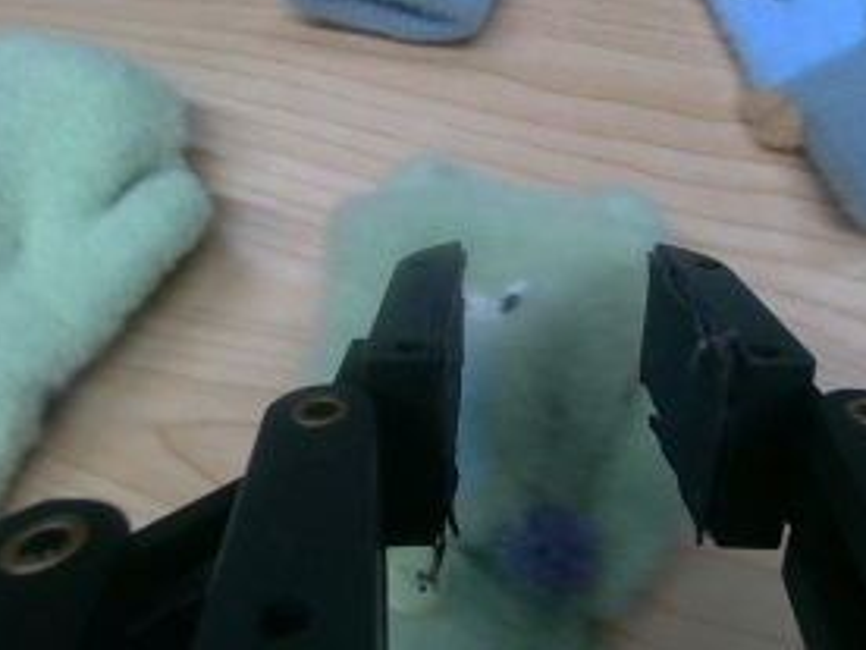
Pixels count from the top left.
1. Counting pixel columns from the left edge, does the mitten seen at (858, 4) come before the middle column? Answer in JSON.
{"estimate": "no"}
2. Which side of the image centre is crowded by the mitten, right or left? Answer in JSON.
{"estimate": "right"}
